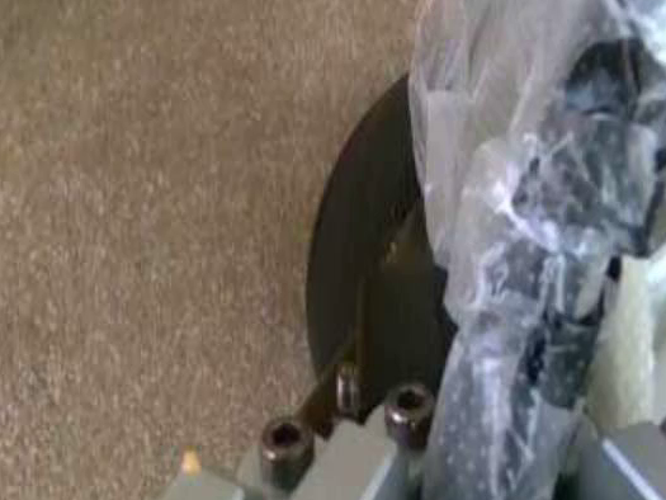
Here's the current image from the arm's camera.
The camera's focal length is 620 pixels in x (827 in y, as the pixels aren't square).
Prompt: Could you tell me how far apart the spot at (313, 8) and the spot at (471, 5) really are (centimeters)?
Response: Close to 24.9 centimeters.

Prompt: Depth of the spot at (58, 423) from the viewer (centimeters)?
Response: That's 31.7 centimeters.

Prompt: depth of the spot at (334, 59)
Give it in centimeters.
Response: Its depth is about 37.4 centimeters.

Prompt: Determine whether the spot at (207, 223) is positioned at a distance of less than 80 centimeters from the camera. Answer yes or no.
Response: Yes

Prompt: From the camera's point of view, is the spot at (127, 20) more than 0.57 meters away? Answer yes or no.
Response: No

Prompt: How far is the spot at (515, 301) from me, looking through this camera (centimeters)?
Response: It's about 9.3 centimeters away.

